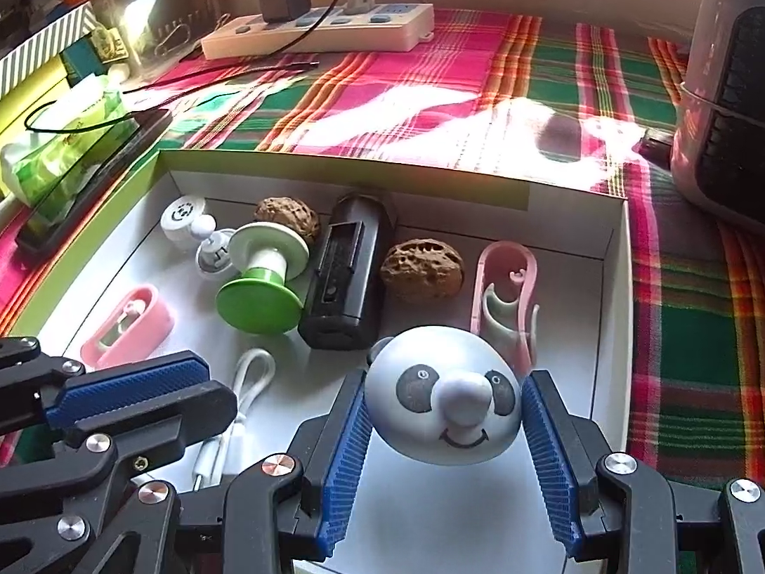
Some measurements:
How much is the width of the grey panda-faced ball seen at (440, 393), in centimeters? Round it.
4 centimeters.
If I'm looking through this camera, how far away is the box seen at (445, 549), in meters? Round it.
0.11 meters.
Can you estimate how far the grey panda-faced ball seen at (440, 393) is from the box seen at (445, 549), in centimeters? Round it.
5 centimeters.
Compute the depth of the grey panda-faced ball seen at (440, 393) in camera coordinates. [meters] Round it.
0.10 meters.
